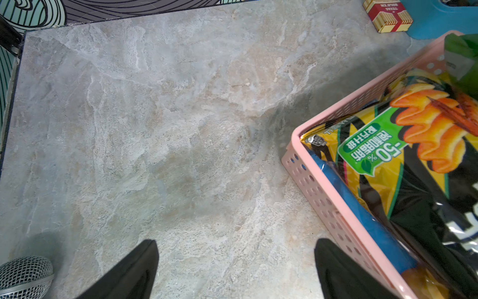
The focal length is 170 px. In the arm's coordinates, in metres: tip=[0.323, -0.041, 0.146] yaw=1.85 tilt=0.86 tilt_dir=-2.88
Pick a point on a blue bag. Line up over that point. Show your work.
Blue bag: pixel (360, 209)
Spot straight below the gripper: (233, 234)
Offset right in the image ≈ 0.145 m
Offset up in the image ≈ 0.026 m
Image right, in the arm's axes = (cos(yaw), sin(yaw)) = (cos(1.85), sin(1.85)) = (-0.276, 0.961)
Image up, in the arm's axes = (-sin(yaw), cos(yaw)) = (-0.961, -0.276)
Move = offset right × image right + offset up × image up = 0.145 × (-0.276, 0.961) + 0.026 × (-0.961, -0.276) = (-0.065, 0.132) m
Target = tip + move = (0.323, -0.041) + (-0.065, 0.132) = (0.258, 0.091) m
Distance to move = √((-0.065)² + 0.132²) = 0.147 m
Lined up already (within 0.02 m)? 0.147 ≥ 0.02, so no
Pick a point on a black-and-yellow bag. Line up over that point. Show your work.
Black-and-yellow bag: pixel (414, 160)
Spot straight below the gripper: (233, 234)
Offset right in the image ≈ 0.165 m
Offset up in the image ≈ 0.062 m
Image right, in the arm's axes = (cos(yaw), sin(yaw)) = (cos(1.85), sin(1.85)) = (-0.276, 0.961)
Image up, in the arm's axes = (-sin(yaw), cos(yaw)) = (-0.961, -0.276)
Move = offset right × image right + offset up × image up = 0.165 × (-0.276, 0.961) + 0.062 × (-0.961, -0.276) = (-0.105, 0.141) m
Target = tip + move = (0.323, -0.041) + (-0.105, 0.141) = (0.218, 0.100) m
Distance to move = √((-0.105)² + 0.141²) = 0.176 m
Lined up already (within 0.02 m)? 0.176 ≥ 0.02, so no
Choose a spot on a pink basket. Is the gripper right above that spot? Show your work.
Pink basket: pixel (323, 186)
Spot straight below the gripper: (233, 234)
Offset right in the image ≈ 0.091 m
Offset up in the image ≈ 0.045 m
Image right, in the arm's axes = (cos(yaw), sin(yaw)) = (cos(1.85), sin(1.85)) = (-0.276, 0.961)
Image up, in the arm's axes = (-sin(yaw), cos(yaw)) = (-0.961, -0.276)
Move = offset right × image right + offset up × image up = 0.091 × (-0.276, 0.961) + 0.045 × (-0.961, -0.276) = (-0.068, 0.075) m
Target = tip + move = (0.323, -0.041) + (-0.068, 0.075) = (0.255, 0.034) m
Distance to move = √((-0.068)² + 0.075²) = 0.101 m
Lined up (within 0.02 m)? 0.101 ≥ 0.02, so no
